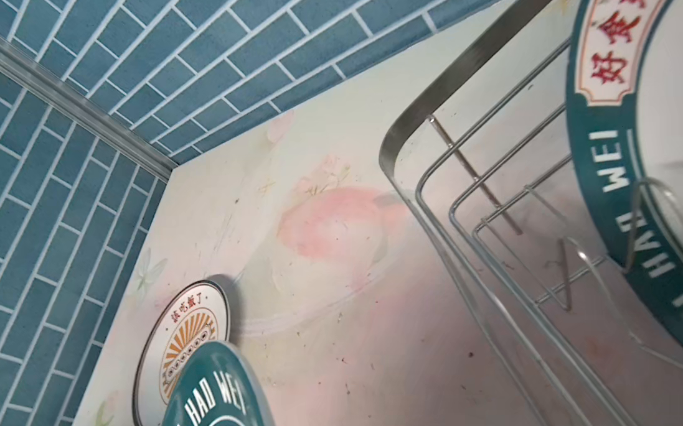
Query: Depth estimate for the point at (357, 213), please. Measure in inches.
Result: 15.9 in
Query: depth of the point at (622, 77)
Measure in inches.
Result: 7.4 in
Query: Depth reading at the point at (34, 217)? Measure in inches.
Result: 25.4 in
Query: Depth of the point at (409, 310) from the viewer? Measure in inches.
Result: 12.3 in
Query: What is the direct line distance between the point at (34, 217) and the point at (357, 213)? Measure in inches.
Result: 22.5 in
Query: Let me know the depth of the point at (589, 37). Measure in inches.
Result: 7.4 in
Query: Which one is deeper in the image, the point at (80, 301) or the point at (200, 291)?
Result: the point at (80, 301)
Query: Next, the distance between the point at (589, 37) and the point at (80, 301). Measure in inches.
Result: 29.9 in
